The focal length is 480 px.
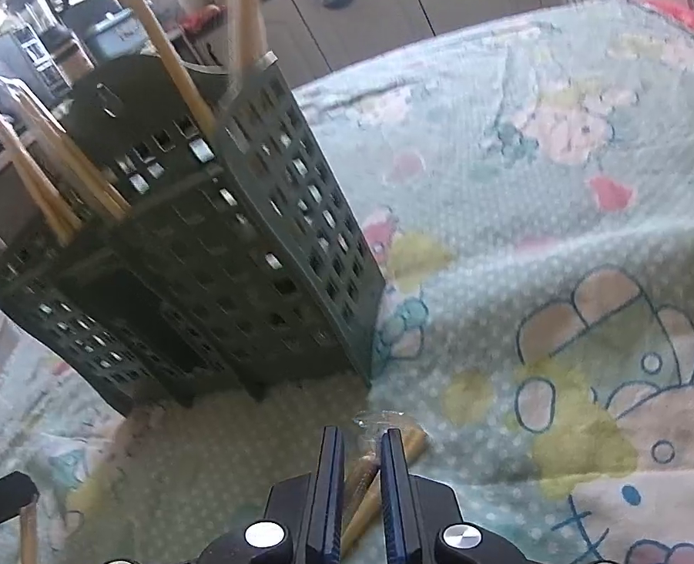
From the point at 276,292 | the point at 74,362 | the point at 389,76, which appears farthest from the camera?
the point at 389,76

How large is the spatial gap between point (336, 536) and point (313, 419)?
0.114 meters

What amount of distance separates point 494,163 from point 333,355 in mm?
158

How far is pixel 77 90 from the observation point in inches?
7.81

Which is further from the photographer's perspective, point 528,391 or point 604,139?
point 604,139

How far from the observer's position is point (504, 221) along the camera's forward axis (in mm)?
229

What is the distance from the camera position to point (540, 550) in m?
0.113

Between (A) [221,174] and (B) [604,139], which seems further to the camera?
(B) [604,139]

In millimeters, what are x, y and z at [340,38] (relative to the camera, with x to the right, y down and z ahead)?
(-28, -897, 1574)

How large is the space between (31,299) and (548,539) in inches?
9.63

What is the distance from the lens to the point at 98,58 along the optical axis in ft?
4.054

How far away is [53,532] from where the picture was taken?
211mm

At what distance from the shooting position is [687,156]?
199 millimetres

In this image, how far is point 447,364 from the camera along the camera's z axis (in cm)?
18.1

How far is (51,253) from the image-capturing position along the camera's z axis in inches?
9.51

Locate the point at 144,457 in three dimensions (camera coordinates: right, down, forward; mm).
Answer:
(-108, 90, 222)

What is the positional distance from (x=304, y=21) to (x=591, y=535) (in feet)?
5.837

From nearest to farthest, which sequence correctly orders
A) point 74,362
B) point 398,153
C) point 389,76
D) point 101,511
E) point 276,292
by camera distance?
point 276,292, point 101,511, point 74,362, point 398,153, point 389,76

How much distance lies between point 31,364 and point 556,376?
1.520 ft

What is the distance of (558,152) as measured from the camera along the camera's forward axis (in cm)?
25.1

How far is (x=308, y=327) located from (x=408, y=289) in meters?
0.061

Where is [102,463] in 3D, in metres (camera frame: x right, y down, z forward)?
(-0.144, 0.102, 0.235)

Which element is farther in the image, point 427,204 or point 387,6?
point 387,6
